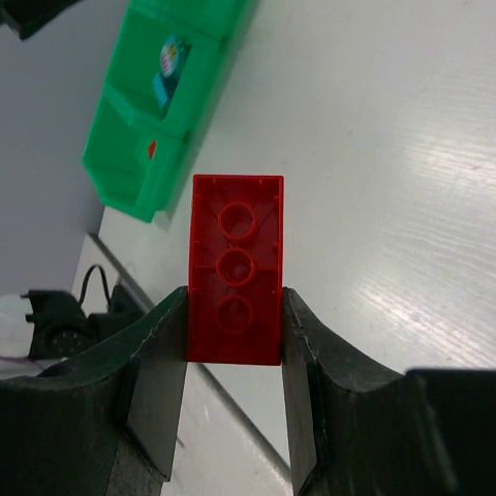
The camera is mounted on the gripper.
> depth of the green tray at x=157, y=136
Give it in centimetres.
It's about 49.5cm away.
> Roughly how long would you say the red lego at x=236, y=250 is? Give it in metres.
0.064m, roughly.
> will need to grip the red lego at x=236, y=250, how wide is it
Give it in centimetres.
Approximately 3.2cm.
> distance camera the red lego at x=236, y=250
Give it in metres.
0.136m from the camera.
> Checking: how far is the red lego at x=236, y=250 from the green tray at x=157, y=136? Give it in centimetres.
About 39.8cm apart.
